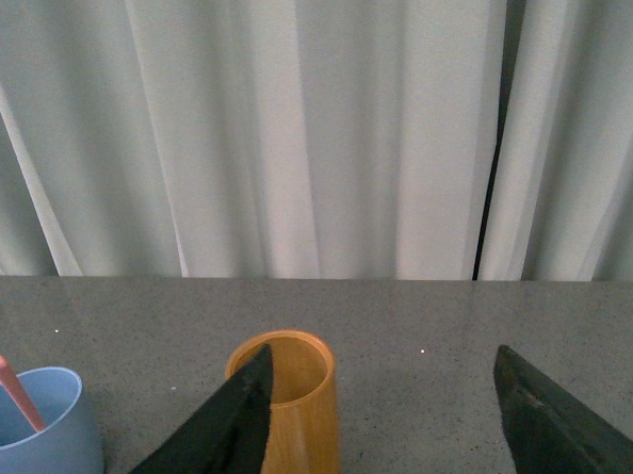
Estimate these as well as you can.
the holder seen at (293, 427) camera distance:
29.0 cm.
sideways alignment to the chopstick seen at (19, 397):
Left 20.7 cm.
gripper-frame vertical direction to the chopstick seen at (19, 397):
Down.
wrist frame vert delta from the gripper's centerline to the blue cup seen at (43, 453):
Down 19.7 cm.
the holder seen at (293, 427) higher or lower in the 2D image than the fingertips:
Lower.
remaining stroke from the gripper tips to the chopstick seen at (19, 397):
10.6 cm.
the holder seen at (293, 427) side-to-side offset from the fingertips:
Left 4.1 cm.
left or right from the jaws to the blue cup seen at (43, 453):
Left.
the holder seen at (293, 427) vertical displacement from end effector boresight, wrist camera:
Down 17.4 cm.
